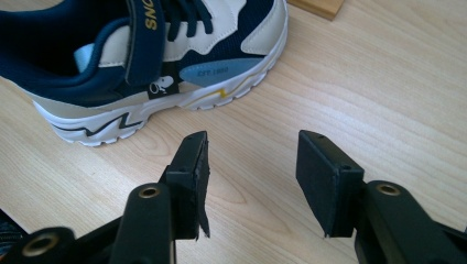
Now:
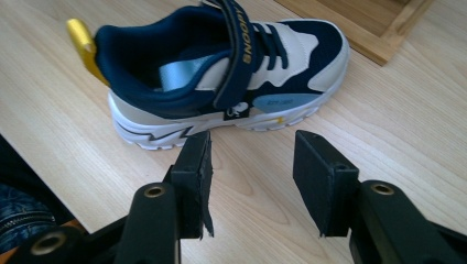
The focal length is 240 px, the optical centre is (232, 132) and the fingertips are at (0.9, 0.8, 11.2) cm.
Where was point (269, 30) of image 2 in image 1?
out of view
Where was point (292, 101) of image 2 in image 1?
[228, 69]
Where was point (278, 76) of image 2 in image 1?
[202, 43]
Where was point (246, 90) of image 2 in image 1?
[163, 62]
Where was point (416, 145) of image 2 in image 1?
[377, 99]
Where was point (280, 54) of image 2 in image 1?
[202, 19]
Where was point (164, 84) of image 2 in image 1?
[80, 70]
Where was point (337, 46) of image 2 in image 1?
[269, 2]
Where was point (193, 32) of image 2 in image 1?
[106, 10]
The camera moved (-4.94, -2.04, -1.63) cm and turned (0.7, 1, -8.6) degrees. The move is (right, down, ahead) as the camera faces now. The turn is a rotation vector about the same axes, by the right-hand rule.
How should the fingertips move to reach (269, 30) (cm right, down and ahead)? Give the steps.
In image 1: out of view, so can't triangulate
Depth by eye ~ 19.3 cm
Right of the camera = (x - centre x) * depth / focal length = (269 - 232) * 19.3 / 240 = 3.0 cm
Down from the camera = (y - centre y) * depth / focal length = (30 - 132) * 19.3 / 240 = -8.2 cm
From the fingertips = (right, down, depth) - fingertips = (3.0, -8.2, 19.3) - (0.9, 0.8, 11.2) = (2.1, -9.0, 8.1) cm
If I closed now, would that point be between the fingertips? no
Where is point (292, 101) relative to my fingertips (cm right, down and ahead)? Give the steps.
In image 1: (228, 69)
Lens distortion: small
With the camera's turn undone = (228, 69) rotated by (-0.7, -1, 8.6) degrees = (233, 72)
Disparity in x = 233 - 292 = -59 px
Pixels from centre = 233 - 232 = 1 px
Depth = (focal length * move right - pixels from centre * move ahead) / disparity = (240 * (-4.94) - 1 * (-1.63)) / (-59) = (-1185.6 - (-1.63)) / (-59) = -1183.97 / (-59) = 20.1 cm
Right of the camera = (x - centre x) * depth / focal length = (292 - 232) * 20.1 / 240 = 5.0 cm
Down from the camera = (y - centre y) * depth / focal length = (101 - 132) * 20.1 / 240 = -2.6 cm
From the fingertips = (right, down, depth) - fingertips = (5.0, -2.6, 20.1) - (0.9, 0.8, 11.2) = (4.1, -3.4, 8.9) cm
If I closed now, would that point be between the fingertips? no
